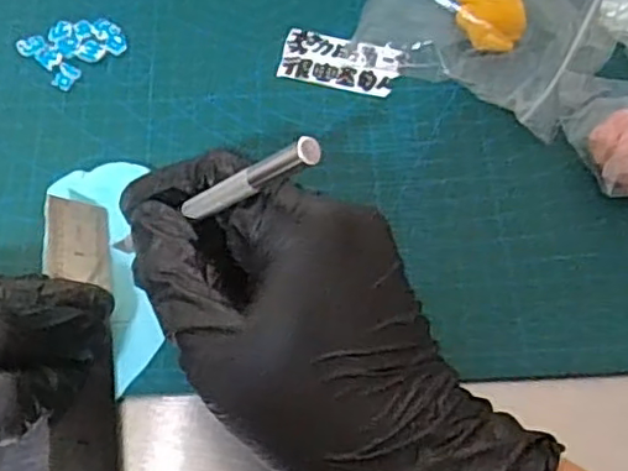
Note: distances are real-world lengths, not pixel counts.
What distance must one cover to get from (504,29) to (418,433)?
21.1 centimetres

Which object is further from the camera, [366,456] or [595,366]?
[595,366]

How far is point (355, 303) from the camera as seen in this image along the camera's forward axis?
0.713 ft

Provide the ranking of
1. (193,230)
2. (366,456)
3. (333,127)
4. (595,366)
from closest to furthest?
(366,456)
(193,230)
(595,366)
(333,127)

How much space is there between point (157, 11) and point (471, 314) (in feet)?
0.687

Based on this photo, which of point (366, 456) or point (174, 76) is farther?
point (174, 76)

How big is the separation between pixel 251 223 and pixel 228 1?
18.5 cm

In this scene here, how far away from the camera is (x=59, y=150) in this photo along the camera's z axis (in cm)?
33.3

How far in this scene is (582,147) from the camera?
31.8cm

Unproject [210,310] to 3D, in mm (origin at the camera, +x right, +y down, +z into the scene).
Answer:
(-31, 23, 224)

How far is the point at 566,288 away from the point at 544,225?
0.029m

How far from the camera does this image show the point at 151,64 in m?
0.355

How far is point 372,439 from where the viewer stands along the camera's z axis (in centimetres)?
20.9

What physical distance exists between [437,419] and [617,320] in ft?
0.382

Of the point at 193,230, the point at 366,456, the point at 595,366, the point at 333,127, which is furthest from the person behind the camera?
the point at 333,127

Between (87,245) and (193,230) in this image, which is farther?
(87,245)

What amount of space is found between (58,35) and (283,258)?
0.207 m

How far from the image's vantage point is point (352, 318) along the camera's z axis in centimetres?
21.6

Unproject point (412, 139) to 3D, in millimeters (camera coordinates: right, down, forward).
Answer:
(44, -43, 337)

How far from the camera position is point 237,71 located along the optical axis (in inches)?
13.90

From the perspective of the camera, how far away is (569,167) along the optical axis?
0.330 metres

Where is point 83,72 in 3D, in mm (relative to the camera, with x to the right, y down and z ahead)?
(-108, -76, 351)

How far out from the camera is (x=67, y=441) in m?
0.256
